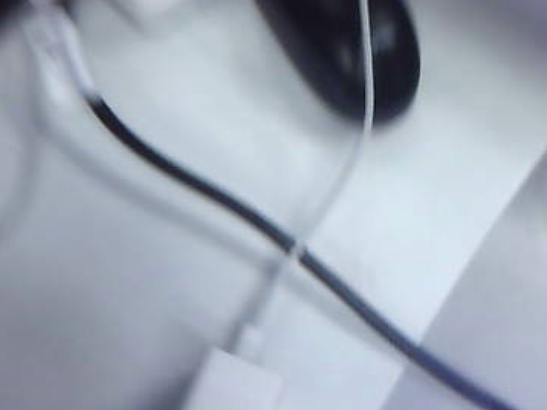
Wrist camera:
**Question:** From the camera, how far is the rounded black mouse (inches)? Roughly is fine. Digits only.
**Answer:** 12

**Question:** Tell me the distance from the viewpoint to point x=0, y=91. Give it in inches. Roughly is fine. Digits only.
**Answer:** 12

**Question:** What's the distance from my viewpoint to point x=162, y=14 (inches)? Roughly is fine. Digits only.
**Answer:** 13

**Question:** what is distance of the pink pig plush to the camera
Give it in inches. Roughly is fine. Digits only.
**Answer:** Pink pig plush not visible

